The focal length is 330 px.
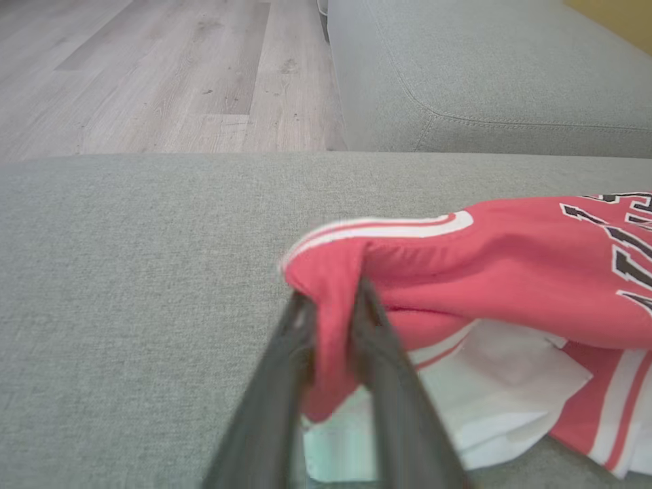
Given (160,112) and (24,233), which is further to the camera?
(160,112)

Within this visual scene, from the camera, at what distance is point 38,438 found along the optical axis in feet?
0.42

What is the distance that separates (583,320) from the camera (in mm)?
117

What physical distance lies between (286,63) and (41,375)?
4.614ft

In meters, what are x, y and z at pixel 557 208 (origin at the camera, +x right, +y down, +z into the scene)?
(0.132, -0.021, 0.185)

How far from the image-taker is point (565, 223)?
0.15 m

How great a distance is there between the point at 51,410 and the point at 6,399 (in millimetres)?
24

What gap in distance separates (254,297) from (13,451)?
117 millimetres

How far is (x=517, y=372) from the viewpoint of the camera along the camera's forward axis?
0.474ft

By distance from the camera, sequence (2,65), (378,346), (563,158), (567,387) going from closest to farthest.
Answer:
(378,346), (567,387), (563,158), (2,65)

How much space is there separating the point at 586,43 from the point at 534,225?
63.5 cm

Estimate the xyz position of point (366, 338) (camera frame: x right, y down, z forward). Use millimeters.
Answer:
(10, 23, 81)

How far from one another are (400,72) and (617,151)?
32.4cm

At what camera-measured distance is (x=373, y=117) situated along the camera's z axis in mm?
540

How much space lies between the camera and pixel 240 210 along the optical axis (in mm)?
226

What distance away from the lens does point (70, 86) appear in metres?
1.12

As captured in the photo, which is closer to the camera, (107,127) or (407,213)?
(407,213)

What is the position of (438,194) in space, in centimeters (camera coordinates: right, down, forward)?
(8.3, -3.7, 24.4)

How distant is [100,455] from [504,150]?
1.614ft

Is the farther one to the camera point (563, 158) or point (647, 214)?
point (563, 158)

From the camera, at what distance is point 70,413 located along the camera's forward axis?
0.14 m

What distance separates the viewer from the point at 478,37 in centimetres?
53.2

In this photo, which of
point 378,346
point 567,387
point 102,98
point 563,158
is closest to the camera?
point 378,346
